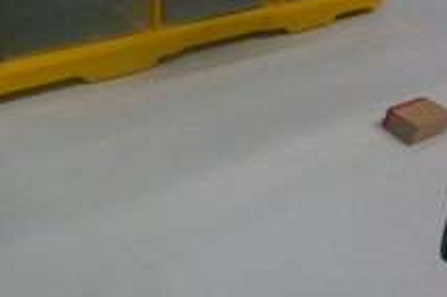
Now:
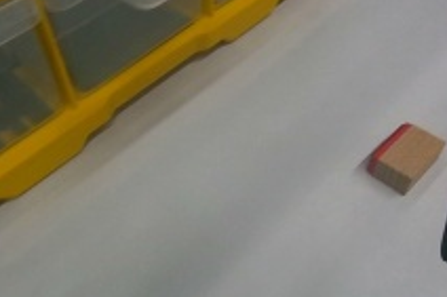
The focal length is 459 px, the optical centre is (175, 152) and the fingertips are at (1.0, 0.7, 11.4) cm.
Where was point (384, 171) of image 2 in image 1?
[396, 123]
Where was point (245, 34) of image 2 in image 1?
[303, 32]
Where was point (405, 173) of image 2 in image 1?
[414, 123]
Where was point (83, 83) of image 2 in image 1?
[167, 16]
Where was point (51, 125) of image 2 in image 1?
[134, 37]
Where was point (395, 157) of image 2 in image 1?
[408, 112]
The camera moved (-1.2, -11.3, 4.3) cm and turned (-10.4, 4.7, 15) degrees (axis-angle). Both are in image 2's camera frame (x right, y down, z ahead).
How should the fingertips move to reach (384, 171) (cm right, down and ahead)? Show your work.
Match in image 1: (396, 123)
Lens distortion: small
With the camera's turn undone = (396, 123) rotated by (10.4, -4.7, -15) degrees = (333, -12)
Shift in y = -12 - 171 = -183 px
Pixels from centre = -12 - 152 = -164 px
Depth = (focal length · move down - pixels from centre · move ahead) / shift = (459 · (-11.3) - (-164) · 4.3) / (-183) = (-5186.7 - (-705.2)) / (-183) = -4481.5 / (-183) = 24.5 cm
Right of the camera = (x - centre x) · depth / focal length = (384 - 175) · 24.5 / 459 = 11.2 cm
Down from the camera = (y - centre y) · depth / focal length = (171 - 152) · 24.5 / 459 = 1.0 cm
From the fingertips = (right, down, depth) - fingertips = (11.2, 1.0, 24.5) - (1.0, 0.7, 11.4) = (10.2, 0.3, 13.1) cm
If I closed now, would that point be between the fingertips? no
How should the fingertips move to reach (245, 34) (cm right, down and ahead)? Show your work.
Match in image 1: (303, 32)
Lens distortion: small
With the camera's turn undone = (303, 32) rotated by (10.4, -4.7, -15) degrees = (223, -85)
Shift in y = -85 - 34 = -119 px
Pixels from centre = -85 - 152 = -237 px
Depth = (focal length · move down - pixels from centre · move ahead) / shift = (459 · (-11.3) - (-237) · 4.3) / (-119) = (-5186.7 - (-1019.1)) / (-119) = -4167.6 / (-119) = 35.0 cm
Right of the camera = (x - centre x) · depth / focal length = (245 - 175) · 35.0 / 459 = 5.3 cm
Down from the camera = (y - centre y) · depth / focal length = (34 - 152) · 35.0 / 459 = -9.0 cm
From the fingertips = (right, down, depth) - fingertips = (5.3, -9.0, 35.0) - (1.0, 0.7, 11.4) = (4.3, -9.7, 23.6) cm
If I closed now, would that point be between the fingertips? no
